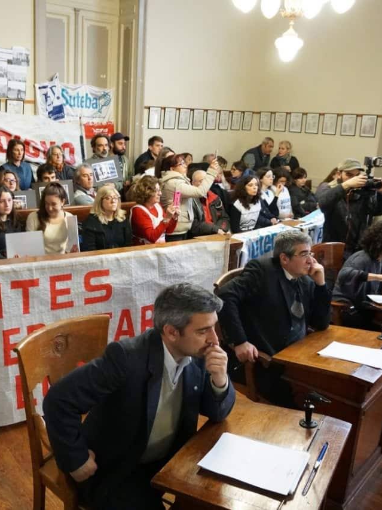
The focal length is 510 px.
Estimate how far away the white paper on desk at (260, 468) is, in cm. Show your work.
Edge pixels: (211, 449), (301, 476)
True span parallel to the image plane: about 29.4 cm
Apparent span = sqrt((301 - 211)^2 + (476 - 449)^2) = 94 px
Distance from the camera = focal length * true span / apparent span = 510 * 29.4 / 94 = 159.5 cm
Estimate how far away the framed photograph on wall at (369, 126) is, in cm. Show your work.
Edge pixels: (368, 114), (368, 137)
True span parallel to the image plane: about 34.7 cm
Apparent span = 137 - 114 = 23 px
Distance from the camera = focal length * true span / apparent span = 510 * 34.7 / 23 = 769.4 cm
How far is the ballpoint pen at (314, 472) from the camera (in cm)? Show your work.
Edge pixels: (327, 442), (303, 495)
True span parallel to the image plane: about 18.2 cm
Apparent span = sqrt((327 - 303)^2 + (495 - 442)^2) = 58 px
Distance from the camera = focal length * true span / apparent span = 510 * 18.2 / 58 = 160.0 cm
